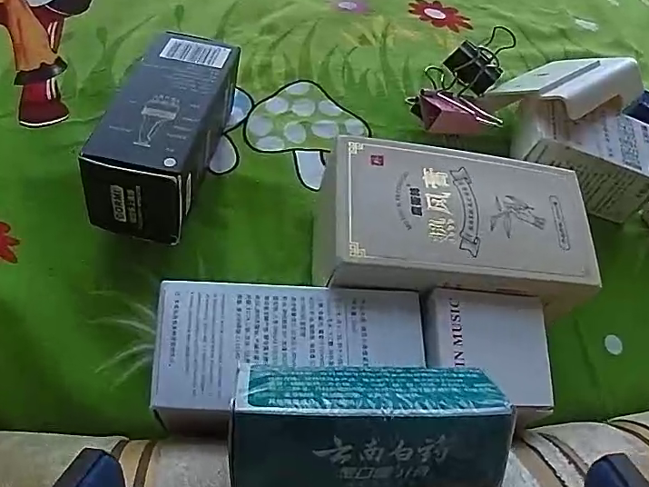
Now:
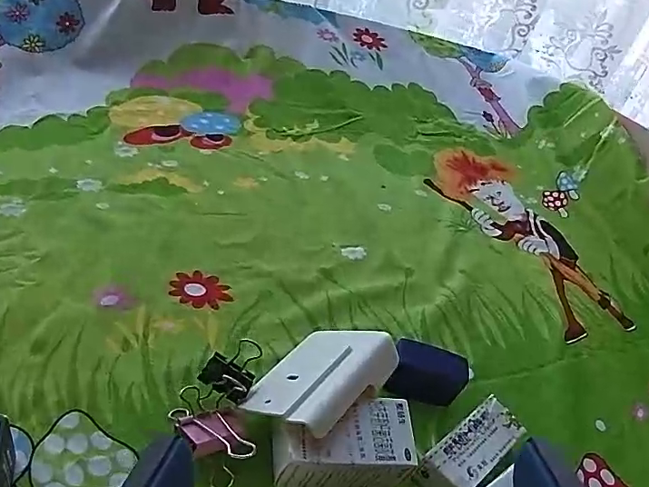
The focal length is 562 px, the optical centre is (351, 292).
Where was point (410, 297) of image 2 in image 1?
hidden
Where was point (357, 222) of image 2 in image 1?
[587, 4]
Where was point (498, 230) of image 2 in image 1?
out of view
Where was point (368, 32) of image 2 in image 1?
out of view
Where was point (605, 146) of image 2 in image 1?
out of view
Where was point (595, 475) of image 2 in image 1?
out of view
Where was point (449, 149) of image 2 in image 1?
out of view
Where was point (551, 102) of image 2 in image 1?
out of view
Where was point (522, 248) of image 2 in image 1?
out of view
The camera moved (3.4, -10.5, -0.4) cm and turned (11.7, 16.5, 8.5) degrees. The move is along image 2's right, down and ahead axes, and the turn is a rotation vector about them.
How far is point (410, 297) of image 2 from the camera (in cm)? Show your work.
Match in image 1: hidden, so can't triangulate
Depth by eye ≈ 41.9 cm
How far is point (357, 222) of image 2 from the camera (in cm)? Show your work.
Match in image 1: (587, 4)
Lens distortion: too large to triangulate
Depth by eye ≈ 46.0 cm
